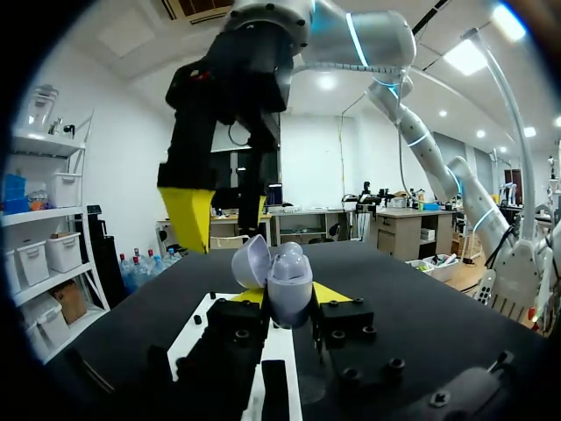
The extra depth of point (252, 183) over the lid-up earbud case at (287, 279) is 0.08 meters.
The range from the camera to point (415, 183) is 2.89 meters.
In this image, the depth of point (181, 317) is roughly 0.23 meters.
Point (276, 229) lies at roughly 2.49 meters from the camera.
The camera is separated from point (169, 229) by 2.54 meters.
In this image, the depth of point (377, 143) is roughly 2.81 meters.
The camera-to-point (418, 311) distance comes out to 0.21 meters.
